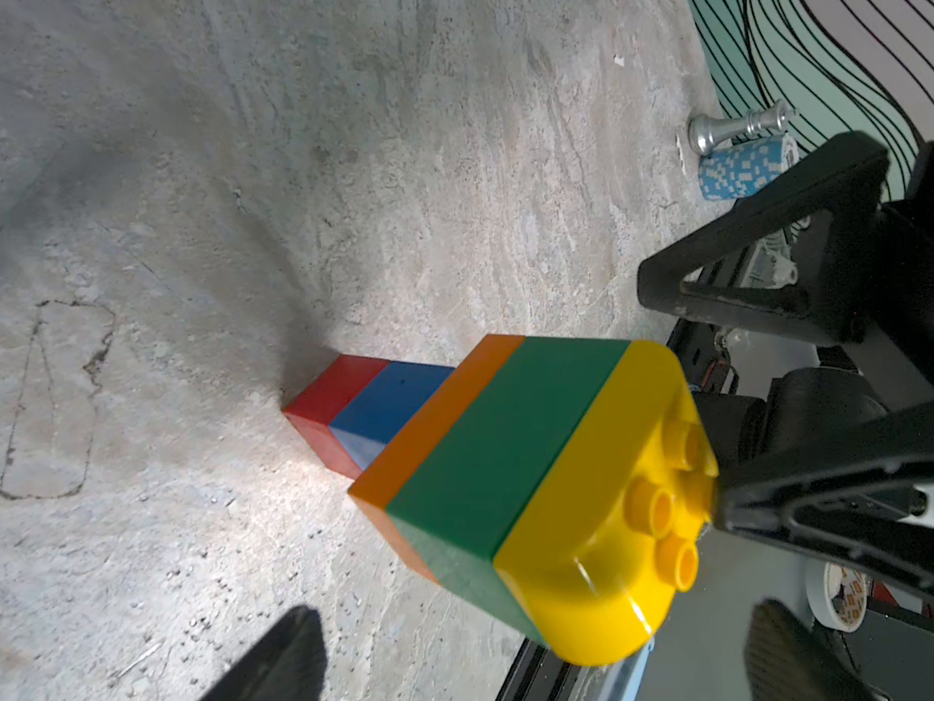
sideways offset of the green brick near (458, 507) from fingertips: left: 1.7 centimeters
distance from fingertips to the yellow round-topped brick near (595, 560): 1.4 centimeters
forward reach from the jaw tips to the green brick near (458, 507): 2.7 centimeters
